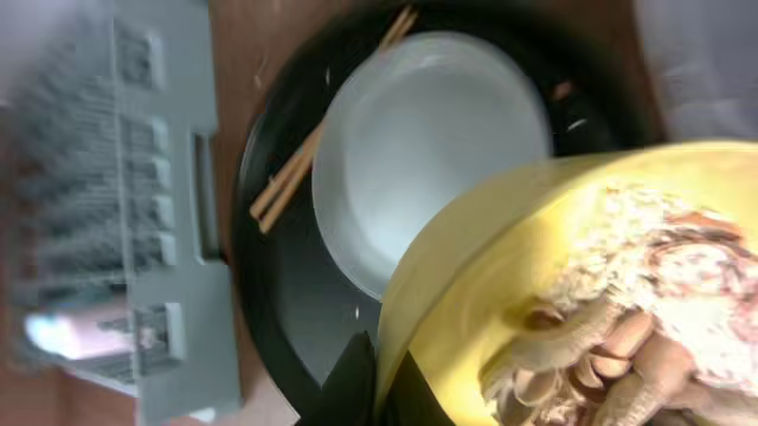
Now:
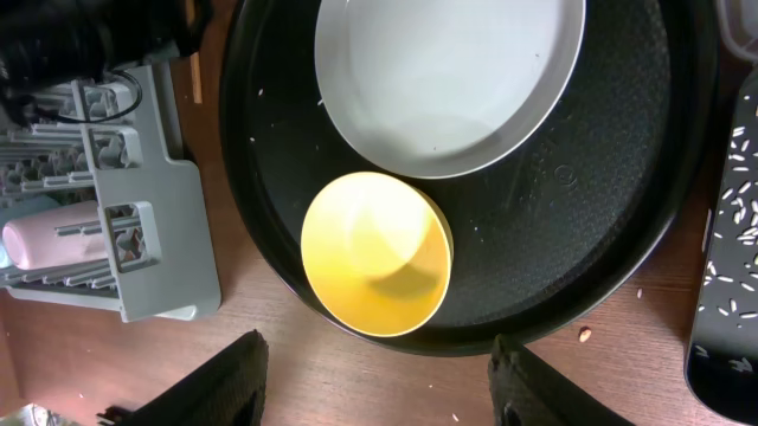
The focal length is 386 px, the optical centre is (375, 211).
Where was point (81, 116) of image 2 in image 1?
[123, 223]
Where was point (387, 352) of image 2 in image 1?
out of view
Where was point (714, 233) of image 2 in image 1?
hidden
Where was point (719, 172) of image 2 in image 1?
hidden
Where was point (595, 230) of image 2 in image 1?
hidden
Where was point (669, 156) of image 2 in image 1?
hidden
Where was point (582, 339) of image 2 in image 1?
out of view
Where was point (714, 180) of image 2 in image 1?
hidden
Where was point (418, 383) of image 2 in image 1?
out of view
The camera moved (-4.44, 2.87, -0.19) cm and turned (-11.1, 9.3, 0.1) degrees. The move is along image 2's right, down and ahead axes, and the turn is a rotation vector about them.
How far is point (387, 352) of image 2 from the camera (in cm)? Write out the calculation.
Match in image 1: out of view, so can't triangulate
Depth ≈ 34.0 cm
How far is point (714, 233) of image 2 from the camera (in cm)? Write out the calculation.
Match in image 1: hidden, so can't triangulate
Depth ≈ 21.7 cm
